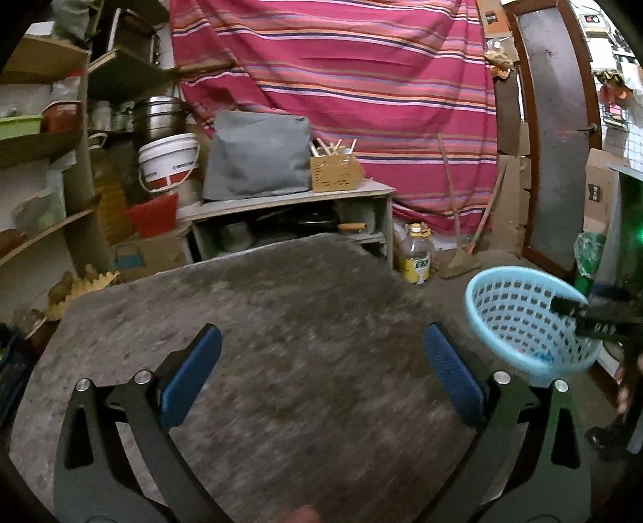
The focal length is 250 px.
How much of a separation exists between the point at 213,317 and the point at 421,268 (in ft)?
3.468

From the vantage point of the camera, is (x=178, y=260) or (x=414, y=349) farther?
(x=178, y=260)

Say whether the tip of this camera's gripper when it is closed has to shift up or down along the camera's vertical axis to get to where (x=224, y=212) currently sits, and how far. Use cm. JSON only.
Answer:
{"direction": "up", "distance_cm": 18.9}

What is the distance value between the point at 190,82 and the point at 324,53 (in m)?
0.709

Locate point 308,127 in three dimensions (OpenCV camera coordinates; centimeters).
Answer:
(-4.8, -48.5, 84.3)

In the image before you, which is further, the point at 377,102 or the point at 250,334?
the point at 377,102

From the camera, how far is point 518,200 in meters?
1.295

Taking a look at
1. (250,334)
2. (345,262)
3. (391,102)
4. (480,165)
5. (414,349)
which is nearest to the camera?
(414,349)

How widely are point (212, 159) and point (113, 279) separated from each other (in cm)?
63.5

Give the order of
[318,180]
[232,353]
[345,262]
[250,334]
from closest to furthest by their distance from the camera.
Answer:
[232,353], [250,334], [345,262], [318,180]

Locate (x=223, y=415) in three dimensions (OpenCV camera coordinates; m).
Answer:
(-0.094, 0.153, 0.190)

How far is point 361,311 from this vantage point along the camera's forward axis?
1.065 feet

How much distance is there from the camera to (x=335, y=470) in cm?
13.8

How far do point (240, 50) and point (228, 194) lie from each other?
30.03 inches

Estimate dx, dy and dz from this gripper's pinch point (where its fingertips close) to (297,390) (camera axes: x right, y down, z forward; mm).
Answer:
(-23, 96, 89)

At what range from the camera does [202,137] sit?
1.035 metres

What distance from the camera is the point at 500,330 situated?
1.262 feet

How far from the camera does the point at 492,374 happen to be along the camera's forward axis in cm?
6.3

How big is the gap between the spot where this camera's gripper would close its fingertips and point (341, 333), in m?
0.172

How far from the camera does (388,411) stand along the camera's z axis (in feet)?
0.604

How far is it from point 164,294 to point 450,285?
1.275 metres

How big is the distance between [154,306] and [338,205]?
2.744 ft

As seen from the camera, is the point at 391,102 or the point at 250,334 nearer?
the point at 250,334

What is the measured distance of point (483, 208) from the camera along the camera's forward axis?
1394mm

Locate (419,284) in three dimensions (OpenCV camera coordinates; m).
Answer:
(0.506, 0.142, 1.210)

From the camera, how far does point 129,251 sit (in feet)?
2.328

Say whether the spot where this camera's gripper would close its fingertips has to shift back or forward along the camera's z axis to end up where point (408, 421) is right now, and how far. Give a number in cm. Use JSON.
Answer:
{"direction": "forward", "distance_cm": 4.0}
